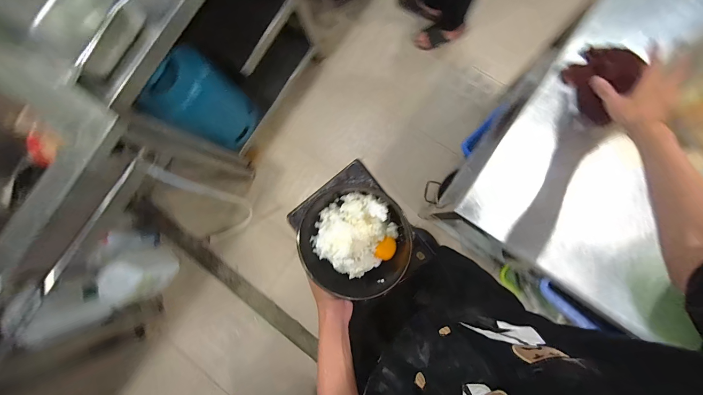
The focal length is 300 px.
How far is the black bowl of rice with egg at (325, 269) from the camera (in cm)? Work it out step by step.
Opposite edges: (297, 242), (413, 242)
Physical span ≈ 16.1 cm
Span in the image = 413 − 297 = 116 px
Distance = focal length × physical span / span in the image = 300 × 16.1 / 116 = 41.6 cm
